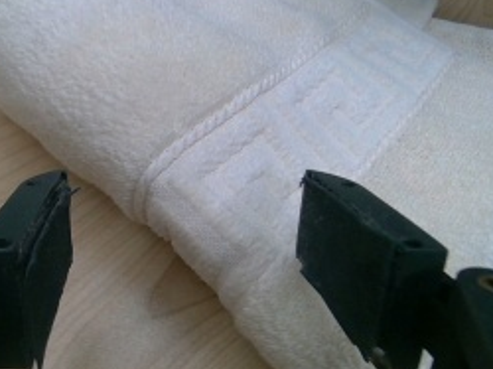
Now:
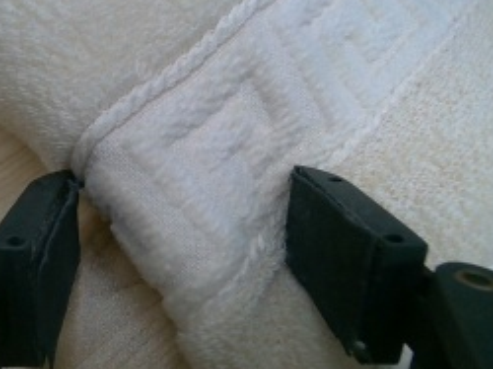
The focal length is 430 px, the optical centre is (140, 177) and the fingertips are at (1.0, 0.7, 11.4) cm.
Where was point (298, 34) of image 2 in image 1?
[293, 108]
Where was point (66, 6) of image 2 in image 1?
[123, 92]
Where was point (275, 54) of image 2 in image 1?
[277, 119]
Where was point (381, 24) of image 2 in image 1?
[362, 97]
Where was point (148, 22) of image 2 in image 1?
[182, 95]
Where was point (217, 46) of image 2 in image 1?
[234, 113]
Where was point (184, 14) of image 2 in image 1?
[208, 92]
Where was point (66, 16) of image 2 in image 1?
[123, 99]
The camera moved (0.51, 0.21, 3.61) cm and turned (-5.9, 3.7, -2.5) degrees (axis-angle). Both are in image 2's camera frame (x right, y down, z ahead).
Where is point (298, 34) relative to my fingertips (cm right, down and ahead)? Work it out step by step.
Same point in image 1: (293, 108)
Lens distortion: small
With the camera's turn undone = (293, 108) rotated by (5.9, -3.7, 2.5) degrees = (269, 70)
Disparity in y = 70 − 34 = 36 px
Pixels from centre = 70 − 177 = -107 px
Depth = (focal length × move down − pixels from centre × move ahead) ÷ disparity = (430 × 0.21 − (-107) × 3.61) ÷ 36 = (90.3 − (-386.27)) ÷ 36 = 476.57 ÷ 36 = 13.2 cm
Right of the camera = (x − centre x) × depth ÷ focal length = (298 − 140) × 13.2 ÷ 430 = 4.9 cm
Down from the camera = (y − centre y) × depth ÷ focal length = (34 − 177) × 13.2 ÷ 430 = -4.4 cm
Offset = (right, down, depth) − fingertips = (4.9, -4.4, 13.2) − (1.0, 0.7, 11.4) = (3.9, -5.1, 1.8) cm
Between the fingers? no
